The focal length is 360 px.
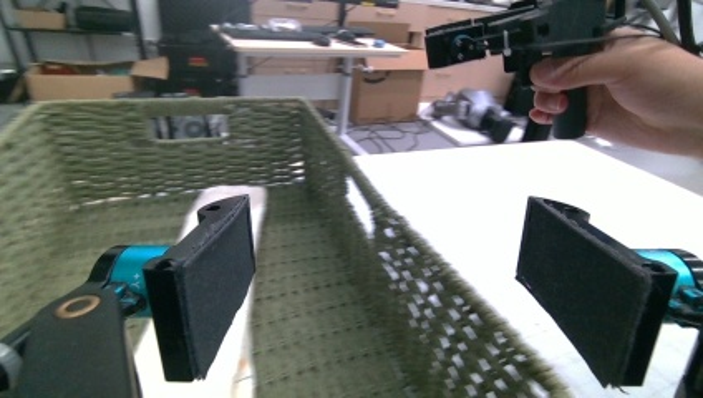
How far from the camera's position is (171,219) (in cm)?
38.7

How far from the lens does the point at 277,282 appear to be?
32.3cm

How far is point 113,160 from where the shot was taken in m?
0.381

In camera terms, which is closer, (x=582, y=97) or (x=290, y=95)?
(x=582, y=97)

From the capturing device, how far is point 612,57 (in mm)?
236

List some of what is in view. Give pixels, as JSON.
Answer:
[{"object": "cloth", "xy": [249, 199]}]

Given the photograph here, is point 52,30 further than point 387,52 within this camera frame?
Yes

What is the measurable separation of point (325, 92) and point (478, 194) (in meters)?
1.687

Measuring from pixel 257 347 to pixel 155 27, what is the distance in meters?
3.031

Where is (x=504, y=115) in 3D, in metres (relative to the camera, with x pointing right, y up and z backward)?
(1.082, 0.594, -2.538)

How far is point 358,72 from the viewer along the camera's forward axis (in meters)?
2.447

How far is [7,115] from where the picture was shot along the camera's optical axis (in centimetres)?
218.4

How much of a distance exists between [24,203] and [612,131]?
0.469 m

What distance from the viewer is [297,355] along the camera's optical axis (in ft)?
0.865

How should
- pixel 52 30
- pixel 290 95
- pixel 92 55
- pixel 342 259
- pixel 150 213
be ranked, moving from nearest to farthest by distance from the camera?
pixel 342 259
pixel 150 213
pixel 290 95
pixel 52 30
pixel 92 55

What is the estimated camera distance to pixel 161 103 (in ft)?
1.224

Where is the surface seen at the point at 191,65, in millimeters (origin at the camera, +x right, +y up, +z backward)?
(-1134, 946, -2533)

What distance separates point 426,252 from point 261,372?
145mm
